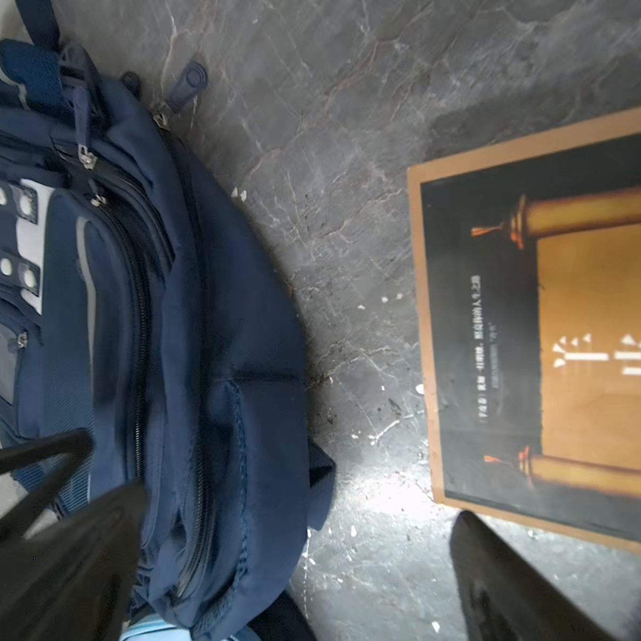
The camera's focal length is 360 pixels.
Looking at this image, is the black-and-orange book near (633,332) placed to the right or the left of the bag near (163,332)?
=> right
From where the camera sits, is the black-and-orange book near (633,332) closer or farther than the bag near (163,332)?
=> closer
